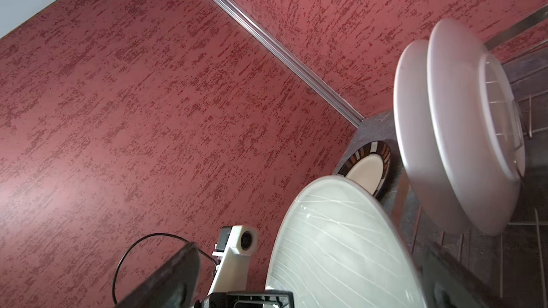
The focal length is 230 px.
On the wrist cam picture, the pale plate at (340, 259) is away from where the fingers aim, vertically, by 7.9 cm down.
In the plane perpendicular to the gripper's axis, the tool must move to align with the round white plate at (412, 111) by 9.4 cm right and 1.0 cm up.
Taken left-right from the claw, the pale plate at (340, 259) is located 2.8 cm right.
For the fingertips to be even with the pale plate at (340, 259), the arm must advance 5.2 cm.
For the fingertips to be even with the round white plate at (412, 111), the arm must advance 11.8 cm.
